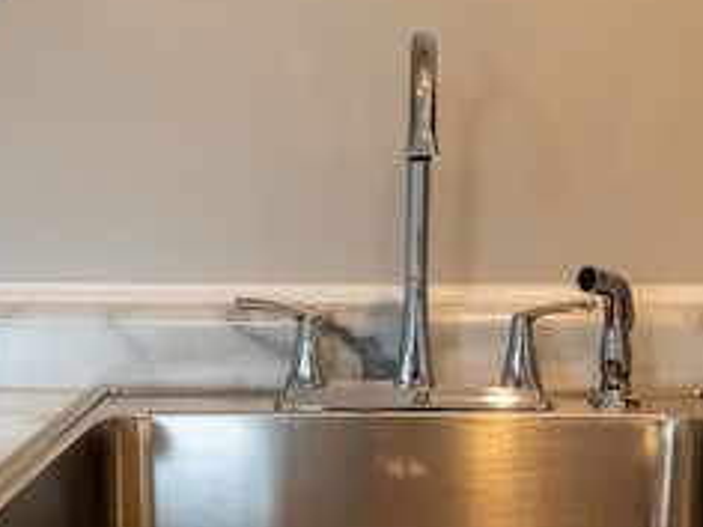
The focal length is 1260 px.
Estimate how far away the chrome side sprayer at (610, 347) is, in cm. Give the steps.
Endpoints: (599, 266), (620, 411)
Physical span ~ 13.9 cm
Apparent span = sqrt((620 - 599)**2 + (411 - 266)**2) = 147 px
Depth = focal length * physical span / apparent span = 1260 * 13.9 / 147 = 119.1 cm
